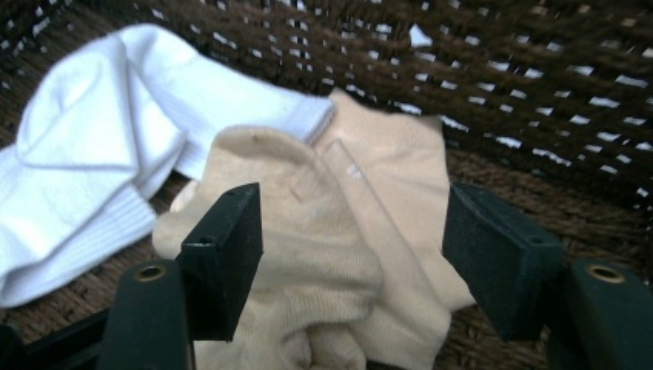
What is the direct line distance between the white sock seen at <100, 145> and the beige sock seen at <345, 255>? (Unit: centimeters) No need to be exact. around 13 centimeters
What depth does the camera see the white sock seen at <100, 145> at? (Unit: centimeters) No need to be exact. around 16 centimeters
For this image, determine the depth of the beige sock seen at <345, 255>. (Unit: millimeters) around 116 millimeters
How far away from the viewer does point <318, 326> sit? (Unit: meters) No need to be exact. around 0.12 meters
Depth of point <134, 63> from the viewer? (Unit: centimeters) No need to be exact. around 20 centimeters
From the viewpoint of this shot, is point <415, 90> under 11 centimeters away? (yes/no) no
